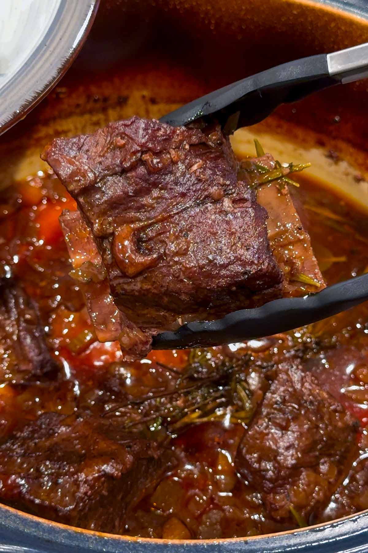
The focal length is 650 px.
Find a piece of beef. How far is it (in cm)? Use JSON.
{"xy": [168, 223], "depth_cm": 20.5}
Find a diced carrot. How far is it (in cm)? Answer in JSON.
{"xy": [49, 222], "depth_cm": 30.5}
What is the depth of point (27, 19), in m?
0.238
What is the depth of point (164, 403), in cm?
27.4
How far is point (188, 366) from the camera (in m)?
0.282
